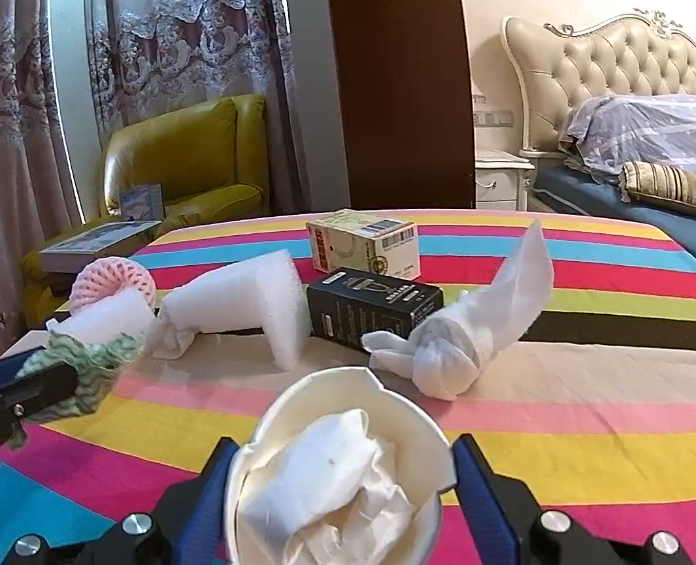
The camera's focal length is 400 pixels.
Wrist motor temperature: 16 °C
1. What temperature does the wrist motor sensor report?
16 °C
2. Estimate the real-world distance between the squashed white paper cup seen at (336, 502) and the spot at (352, 85). Use cm. Roughly is fine.
Roughly 81 centimetres in a straight line.
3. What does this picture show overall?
A gripper holds a white paper cup with crumpled white material inside, over a table with a colorful striped cloth, boxes and packing foam, in a room with an armchair and a bed.
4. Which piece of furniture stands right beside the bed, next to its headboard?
A white nightstand
5. Is it the case that the squashed white paper cup seen at (336, 502) is closer to the camera than the spot at (280, 407)? Answer yes or no.
Yes.
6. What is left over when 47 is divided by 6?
5
